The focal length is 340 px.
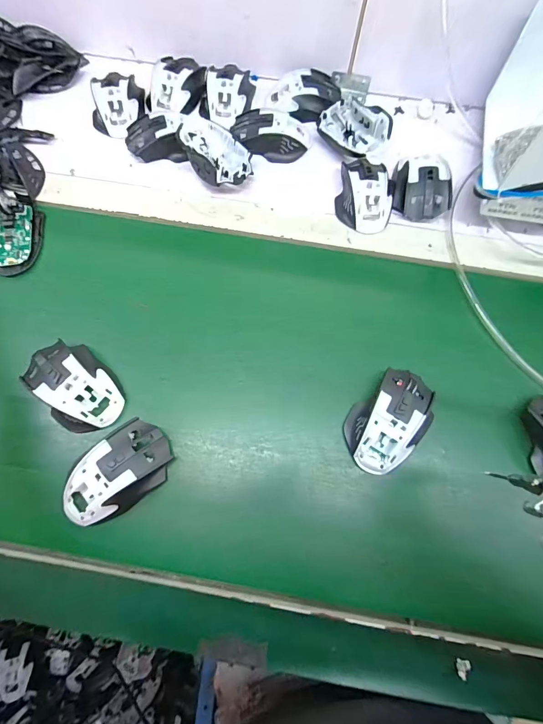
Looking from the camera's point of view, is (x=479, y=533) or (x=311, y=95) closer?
(x=479, y=533)

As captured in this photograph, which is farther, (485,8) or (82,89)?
(82,89)

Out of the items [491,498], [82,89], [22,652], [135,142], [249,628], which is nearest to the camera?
[249,628]

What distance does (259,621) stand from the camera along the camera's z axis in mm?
322

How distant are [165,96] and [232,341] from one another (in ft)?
1.28

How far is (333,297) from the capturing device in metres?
0.42

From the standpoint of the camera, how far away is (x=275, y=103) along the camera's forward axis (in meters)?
0.52

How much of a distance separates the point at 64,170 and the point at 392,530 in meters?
0.70

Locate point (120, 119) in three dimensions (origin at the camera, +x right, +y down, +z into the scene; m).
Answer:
(-0.218, -0.352, 0.499)

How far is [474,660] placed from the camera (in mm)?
316

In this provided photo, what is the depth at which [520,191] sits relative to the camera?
368 mm

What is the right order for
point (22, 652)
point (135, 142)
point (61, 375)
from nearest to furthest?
point (61, 375) → point (135, 142) → point (22, 652)

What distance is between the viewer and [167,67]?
504 millimetres

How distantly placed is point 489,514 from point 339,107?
58.0 cm

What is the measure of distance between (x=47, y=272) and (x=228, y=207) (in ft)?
0.82

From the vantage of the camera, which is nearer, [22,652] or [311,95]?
[311,95]

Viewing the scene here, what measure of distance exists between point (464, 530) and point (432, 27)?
0.65m

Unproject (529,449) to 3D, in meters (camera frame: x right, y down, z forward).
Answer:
(0.285, 0.096, 0.381)

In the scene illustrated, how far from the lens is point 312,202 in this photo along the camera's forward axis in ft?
1.57

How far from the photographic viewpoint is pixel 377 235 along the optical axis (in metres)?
0.46

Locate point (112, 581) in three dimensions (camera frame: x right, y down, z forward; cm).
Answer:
(-15.2, 21.0, 33.0)

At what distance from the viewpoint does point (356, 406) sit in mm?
389

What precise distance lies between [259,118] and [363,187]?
0.18 meters
